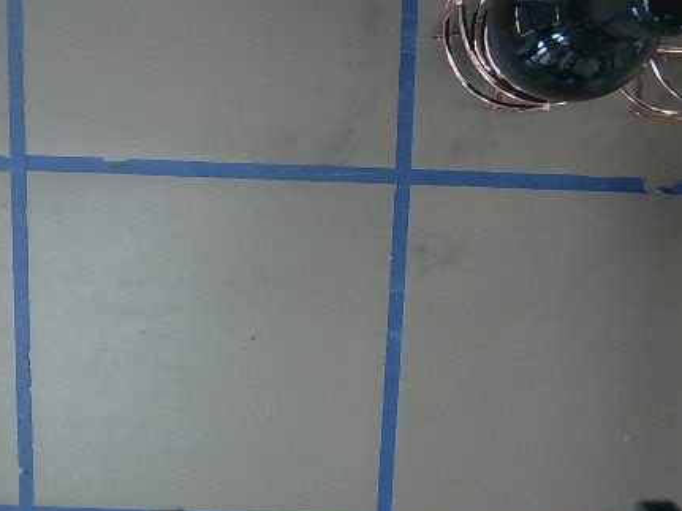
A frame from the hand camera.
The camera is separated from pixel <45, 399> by 19.5 in.
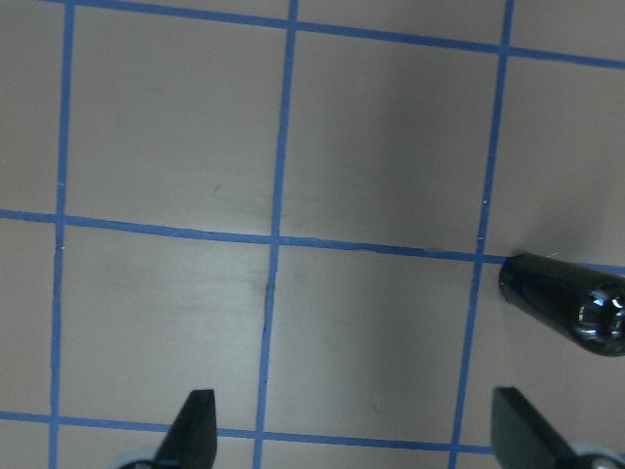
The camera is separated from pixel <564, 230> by 21.1 in.
